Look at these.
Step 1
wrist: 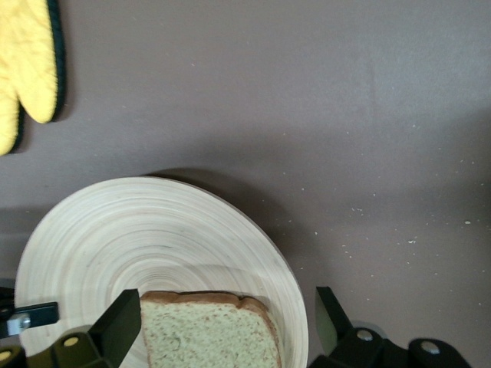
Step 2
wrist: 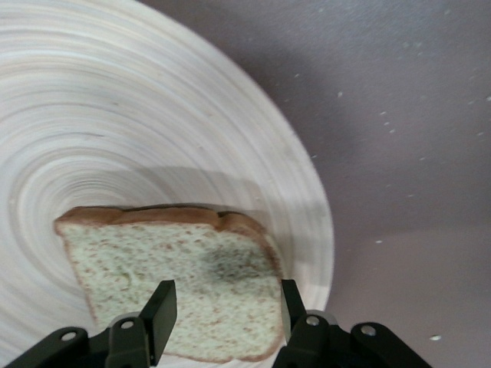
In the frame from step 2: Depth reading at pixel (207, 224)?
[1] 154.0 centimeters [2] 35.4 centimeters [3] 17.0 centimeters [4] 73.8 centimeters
3
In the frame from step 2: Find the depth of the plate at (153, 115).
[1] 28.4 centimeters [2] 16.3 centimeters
2
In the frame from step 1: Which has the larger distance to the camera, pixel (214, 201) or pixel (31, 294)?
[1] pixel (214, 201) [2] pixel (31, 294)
2
